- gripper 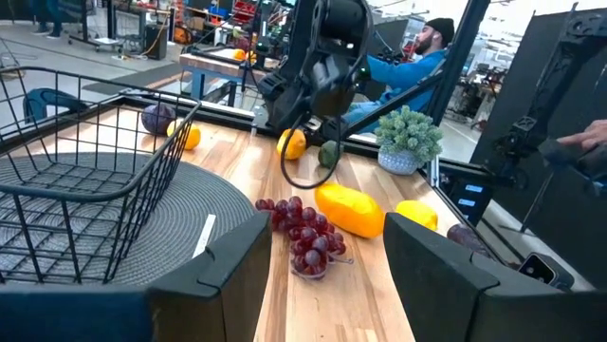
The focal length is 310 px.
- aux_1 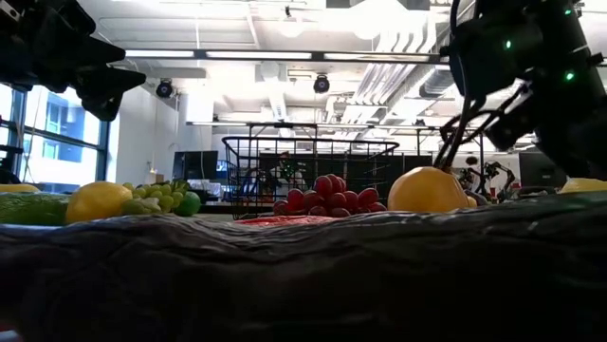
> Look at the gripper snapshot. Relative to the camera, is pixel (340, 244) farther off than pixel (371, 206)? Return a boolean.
False
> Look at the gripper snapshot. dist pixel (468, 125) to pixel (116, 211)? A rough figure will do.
The vector from pixel (468, 125) to pixel (116, 211) has a length of 514 cm.
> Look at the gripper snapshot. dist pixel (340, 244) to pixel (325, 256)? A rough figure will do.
The real-world distance between pixel (340, 244) and pixel (325, 256) is approximately 3 cm.
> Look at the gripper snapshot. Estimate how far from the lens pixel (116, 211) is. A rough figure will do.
The distance from the camera to pixel (116, 211) is 37 cm.
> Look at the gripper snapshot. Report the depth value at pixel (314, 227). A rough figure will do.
Pixel (314, 227) is at a depth of 36 cm.
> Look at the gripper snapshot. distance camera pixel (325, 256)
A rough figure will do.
The range from the camera to pixel (325, 256) is 34 cm.
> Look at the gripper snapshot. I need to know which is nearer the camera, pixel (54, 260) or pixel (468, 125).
Measured from the camera, the closer of pixel (54, 260) and pixel (468, 125) is pixel (54, 260).
